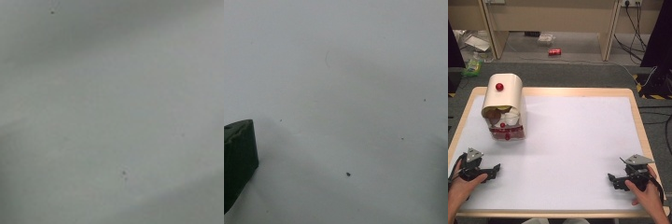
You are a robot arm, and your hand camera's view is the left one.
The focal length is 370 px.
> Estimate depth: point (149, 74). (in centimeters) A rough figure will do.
Its depth is about 11 cm.
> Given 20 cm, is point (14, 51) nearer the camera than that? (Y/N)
Y
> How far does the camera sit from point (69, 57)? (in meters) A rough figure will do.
Roughly 0.12 m.
